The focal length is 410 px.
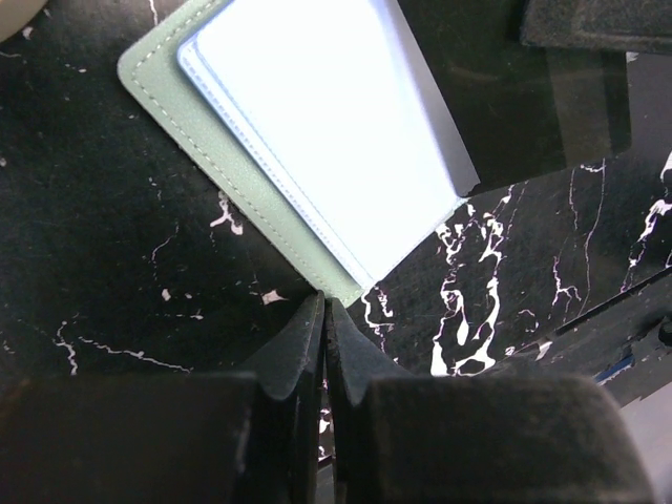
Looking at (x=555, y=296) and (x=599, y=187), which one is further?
(x=555, y=296)

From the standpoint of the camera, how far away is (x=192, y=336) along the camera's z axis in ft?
0.443

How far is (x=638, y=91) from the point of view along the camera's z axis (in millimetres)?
172

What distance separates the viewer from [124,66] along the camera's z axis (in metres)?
0.096

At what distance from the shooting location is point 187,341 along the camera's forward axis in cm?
13.5

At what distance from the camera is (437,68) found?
0.391ft

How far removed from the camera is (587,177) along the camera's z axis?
18.2cm

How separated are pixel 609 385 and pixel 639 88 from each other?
21.0cm

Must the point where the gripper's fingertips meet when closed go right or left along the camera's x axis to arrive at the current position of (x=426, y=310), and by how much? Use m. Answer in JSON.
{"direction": "right", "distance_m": 0.044}

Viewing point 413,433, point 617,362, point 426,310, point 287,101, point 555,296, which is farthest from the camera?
point 617,362

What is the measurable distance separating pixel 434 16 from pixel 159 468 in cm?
12.1

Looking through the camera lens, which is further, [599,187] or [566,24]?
[599,187]

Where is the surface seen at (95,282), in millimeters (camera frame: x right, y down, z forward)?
(-66, 8, 115)

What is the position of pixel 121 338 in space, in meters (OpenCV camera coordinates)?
(-0.063, 0.026, 0.125)

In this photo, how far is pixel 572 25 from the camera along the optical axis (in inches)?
3.97

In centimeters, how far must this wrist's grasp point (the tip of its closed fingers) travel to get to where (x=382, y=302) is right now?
2.7

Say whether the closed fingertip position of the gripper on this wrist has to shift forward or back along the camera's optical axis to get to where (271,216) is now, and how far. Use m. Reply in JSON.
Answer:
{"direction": "back", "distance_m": 0.023}

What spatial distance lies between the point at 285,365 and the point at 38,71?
0.277ft

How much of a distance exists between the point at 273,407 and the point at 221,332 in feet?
0.337

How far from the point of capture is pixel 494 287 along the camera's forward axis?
18.8 cm

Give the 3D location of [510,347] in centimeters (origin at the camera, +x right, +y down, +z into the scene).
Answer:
(9.6, 4.8, 21.6)

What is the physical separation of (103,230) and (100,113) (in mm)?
30

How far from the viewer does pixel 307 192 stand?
12.4 centimetres

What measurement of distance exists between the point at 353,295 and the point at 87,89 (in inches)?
4.02

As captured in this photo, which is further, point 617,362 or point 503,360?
point 617,362

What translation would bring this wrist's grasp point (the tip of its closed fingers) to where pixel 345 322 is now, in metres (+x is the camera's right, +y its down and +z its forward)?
(0.007, 0.000, -0.034)

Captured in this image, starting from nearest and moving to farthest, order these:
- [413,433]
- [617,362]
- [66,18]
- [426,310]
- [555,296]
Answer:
[413,433]
[66,18]
[426,310]
[555,296]
[617,362]
